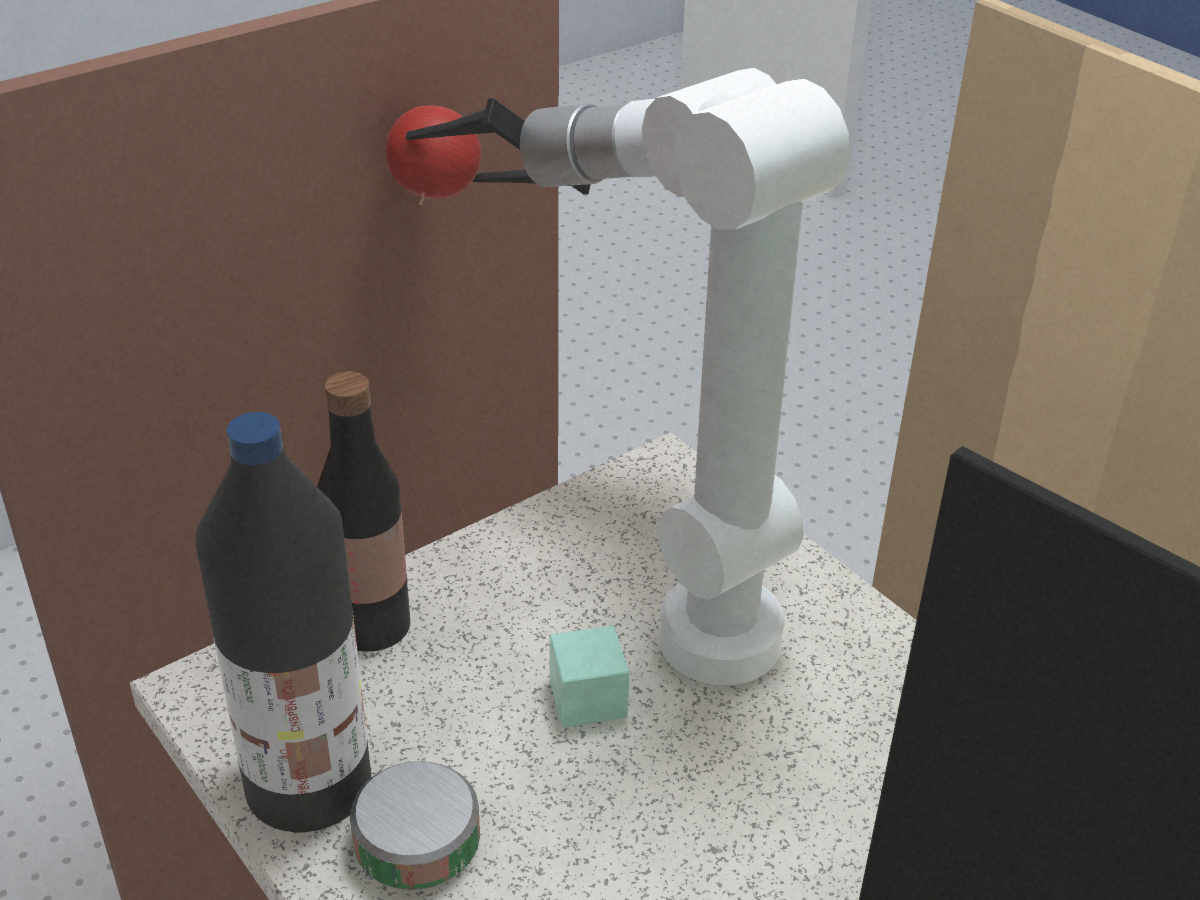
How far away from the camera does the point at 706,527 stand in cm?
104.3

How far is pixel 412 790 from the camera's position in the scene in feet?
3.275

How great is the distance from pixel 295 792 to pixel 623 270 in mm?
2152

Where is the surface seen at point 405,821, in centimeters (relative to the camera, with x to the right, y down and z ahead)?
(-12.8, 24.4, 97.8)

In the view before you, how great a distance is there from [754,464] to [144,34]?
8.251 feet

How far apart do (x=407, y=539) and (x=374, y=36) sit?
1.740 feet

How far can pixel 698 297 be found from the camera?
9.722ft

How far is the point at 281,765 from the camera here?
970 mm

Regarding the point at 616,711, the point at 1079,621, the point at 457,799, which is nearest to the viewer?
the point at 1079,621

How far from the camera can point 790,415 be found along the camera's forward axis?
104.59 inches

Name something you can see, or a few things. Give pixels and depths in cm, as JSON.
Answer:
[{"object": "can", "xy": [415, 825], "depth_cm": 97.5}]

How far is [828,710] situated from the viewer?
110.8 cm

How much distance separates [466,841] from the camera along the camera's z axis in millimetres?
973

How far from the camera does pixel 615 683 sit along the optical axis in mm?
1073

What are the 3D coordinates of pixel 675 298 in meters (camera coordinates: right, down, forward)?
(0.150, -0.301, 2.959)

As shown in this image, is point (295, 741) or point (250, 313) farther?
point (250, 313)

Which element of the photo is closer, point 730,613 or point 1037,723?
point 1037,723

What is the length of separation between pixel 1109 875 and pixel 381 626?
25.21 inches
